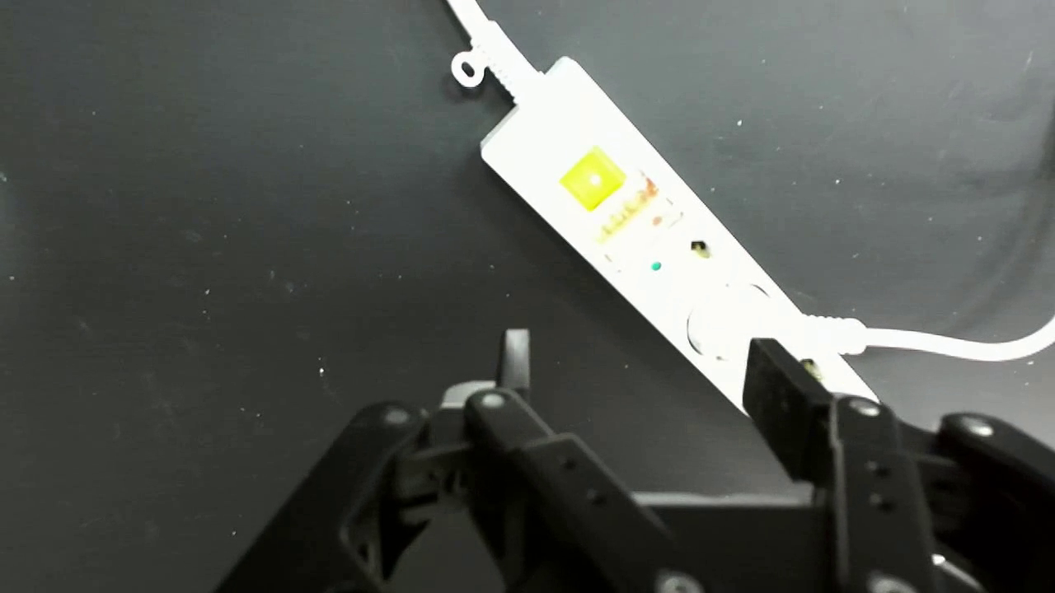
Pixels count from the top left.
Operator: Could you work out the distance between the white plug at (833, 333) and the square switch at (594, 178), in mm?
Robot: about 125 millimetres
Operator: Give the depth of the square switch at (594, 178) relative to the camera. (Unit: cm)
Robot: about 26.4 centimetres
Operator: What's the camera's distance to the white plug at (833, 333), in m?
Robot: about 0.265 metres
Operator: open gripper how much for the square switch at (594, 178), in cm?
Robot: about 2.3 centimetres
